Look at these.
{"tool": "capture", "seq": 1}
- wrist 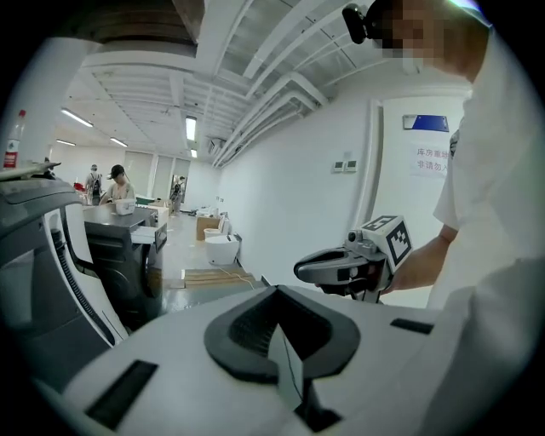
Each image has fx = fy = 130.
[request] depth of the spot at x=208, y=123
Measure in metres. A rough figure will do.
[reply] 2.3 m
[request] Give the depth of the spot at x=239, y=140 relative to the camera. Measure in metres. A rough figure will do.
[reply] 2.4 m
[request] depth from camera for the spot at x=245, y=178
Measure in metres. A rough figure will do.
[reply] 2.6 m
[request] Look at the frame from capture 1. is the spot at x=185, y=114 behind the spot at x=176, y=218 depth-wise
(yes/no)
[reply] no
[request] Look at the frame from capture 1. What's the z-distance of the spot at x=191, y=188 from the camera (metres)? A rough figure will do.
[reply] 4.3 m
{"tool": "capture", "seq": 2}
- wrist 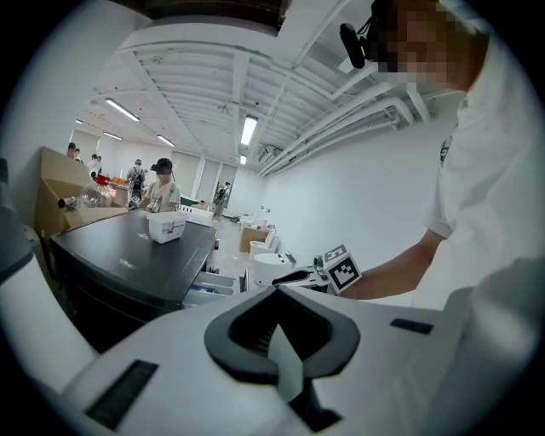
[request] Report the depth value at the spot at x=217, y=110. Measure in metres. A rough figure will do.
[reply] 2.0 m
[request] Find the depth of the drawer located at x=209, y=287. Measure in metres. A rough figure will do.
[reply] 0.3 m
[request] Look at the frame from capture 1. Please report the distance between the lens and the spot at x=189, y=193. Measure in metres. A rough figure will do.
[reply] 4.3 m
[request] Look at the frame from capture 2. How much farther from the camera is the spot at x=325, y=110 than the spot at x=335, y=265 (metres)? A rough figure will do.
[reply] 1.2 m
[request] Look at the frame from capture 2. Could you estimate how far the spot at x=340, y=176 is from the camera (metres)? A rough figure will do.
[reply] 1.6 m
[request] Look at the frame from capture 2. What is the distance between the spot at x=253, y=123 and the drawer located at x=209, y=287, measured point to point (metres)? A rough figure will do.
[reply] 2.3 m
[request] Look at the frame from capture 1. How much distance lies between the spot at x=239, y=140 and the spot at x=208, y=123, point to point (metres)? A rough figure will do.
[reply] 0.9 m
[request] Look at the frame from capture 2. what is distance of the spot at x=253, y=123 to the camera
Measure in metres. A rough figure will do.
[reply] 1.7 m
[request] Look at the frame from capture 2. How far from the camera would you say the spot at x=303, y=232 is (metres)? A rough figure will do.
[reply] 2.1 m
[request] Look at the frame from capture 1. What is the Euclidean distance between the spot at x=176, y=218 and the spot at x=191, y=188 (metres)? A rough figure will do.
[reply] 1.3 m
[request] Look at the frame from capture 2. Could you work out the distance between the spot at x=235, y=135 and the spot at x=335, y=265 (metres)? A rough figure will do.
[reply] 3.3 m
